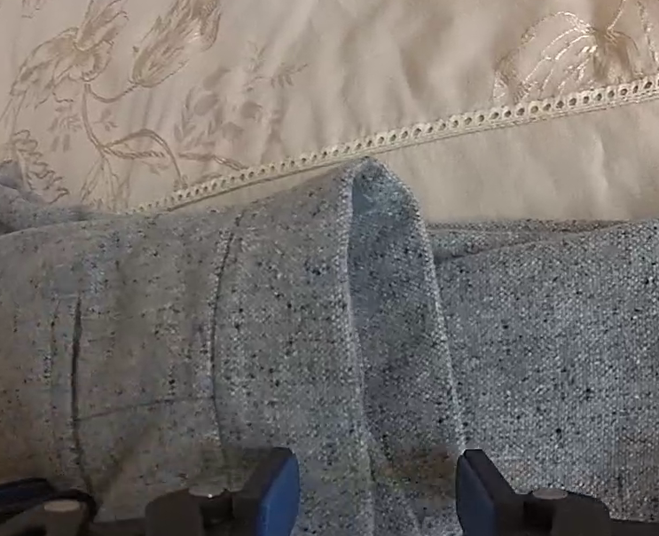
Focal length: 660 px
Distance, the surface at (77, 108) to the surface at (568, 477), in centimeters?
Somewhere around 29.3 centimeters.
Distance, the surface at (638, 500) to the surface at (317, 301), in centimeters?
Somewhere around 10.2 centimeters.
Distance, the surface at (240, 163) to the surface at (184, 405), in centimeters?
Somewhere around 12.6 centimeters.
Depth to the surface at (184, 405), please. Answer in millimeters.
It's about 158 millimeters away.
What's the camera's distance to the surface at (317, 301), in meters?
I'd estimate 0.145 meters.
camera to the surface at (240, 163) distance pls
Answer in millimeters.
That's 259 millimeters.
